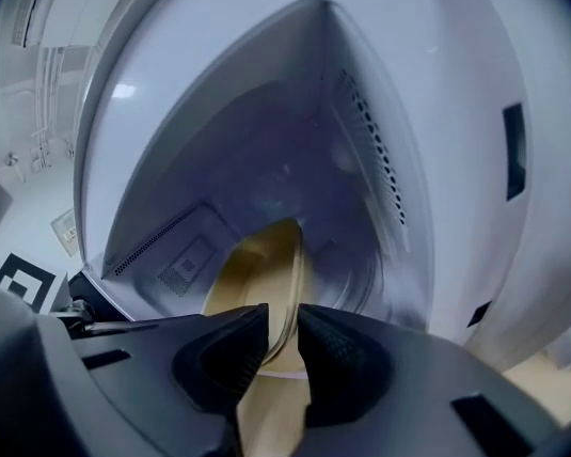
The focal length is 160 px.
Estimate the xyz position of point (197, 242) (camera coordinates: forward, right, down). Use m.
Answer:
(0.314, -0.185, 0.030)

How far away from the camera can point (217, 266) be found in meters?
0.328

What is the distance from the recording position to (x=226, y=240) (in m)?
0.367

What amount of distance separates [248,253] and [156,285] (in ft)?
0.548

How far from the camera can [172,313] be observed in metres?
0.201

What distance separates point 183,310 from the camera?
0.223 meters

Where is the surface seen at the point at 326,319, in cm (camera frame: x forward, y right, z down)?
(7.8, 2.2, 4.8)

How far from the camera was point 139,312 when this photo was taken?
0.153m

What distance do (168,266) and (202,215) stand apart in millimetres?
136

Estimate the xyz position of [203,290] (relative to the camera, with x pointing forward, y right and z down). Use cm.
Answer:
(27.7, -15.7, 12.0)

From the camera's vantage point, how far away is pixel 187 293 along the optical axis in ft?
0.828

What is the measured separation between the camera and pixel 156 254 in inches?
8.81

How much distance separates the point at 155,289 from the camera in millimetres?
198

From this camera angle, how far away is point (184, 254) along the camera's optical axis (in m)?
0.277
